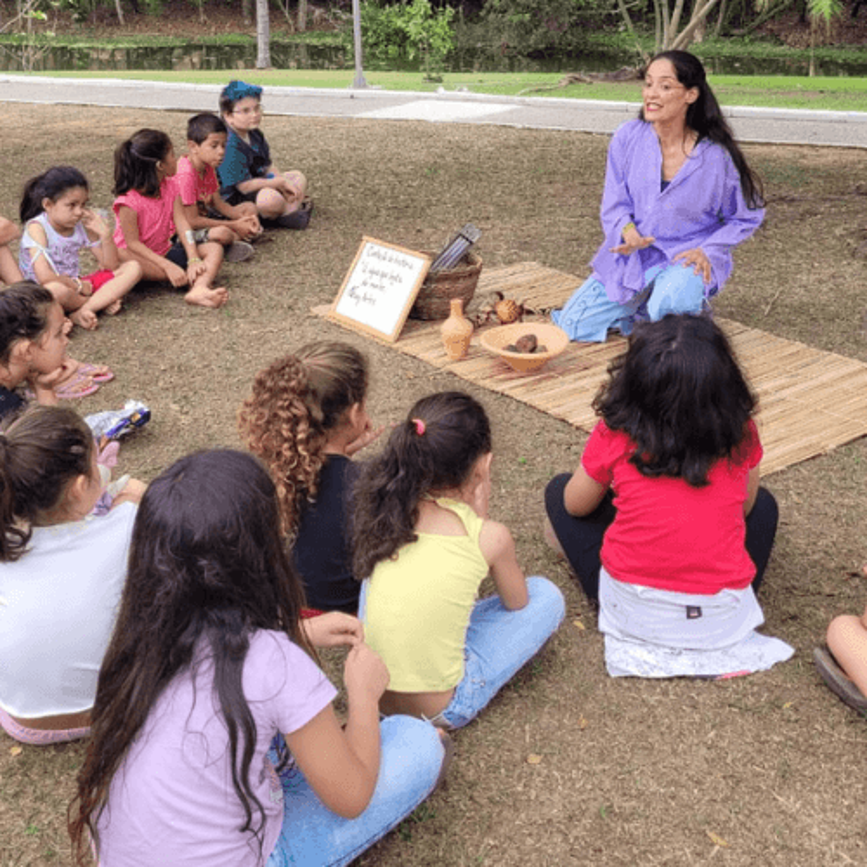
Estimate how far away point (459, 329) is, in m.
4.633
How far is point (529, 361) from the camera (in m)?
4.516
